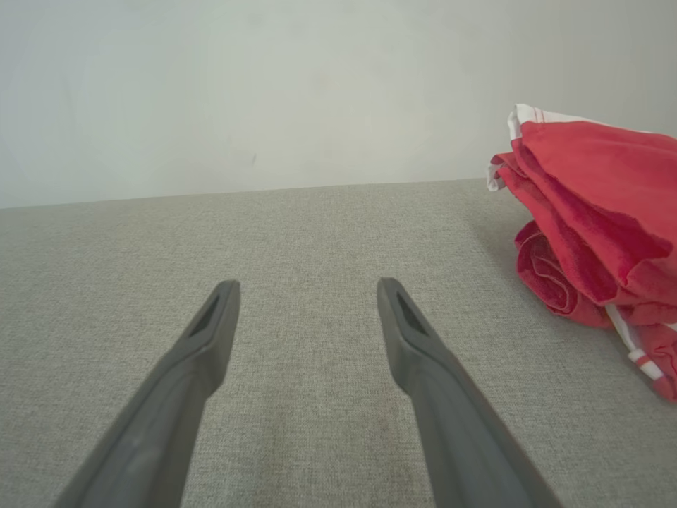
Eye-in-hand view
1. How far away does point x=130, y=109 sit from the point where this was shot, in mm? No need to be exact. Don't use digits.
five hundred thirty-seven millimetres
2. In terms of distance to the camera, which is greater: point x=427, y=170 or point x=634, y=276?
point x=427, y=170
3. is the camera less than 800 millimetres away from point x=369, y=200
yes
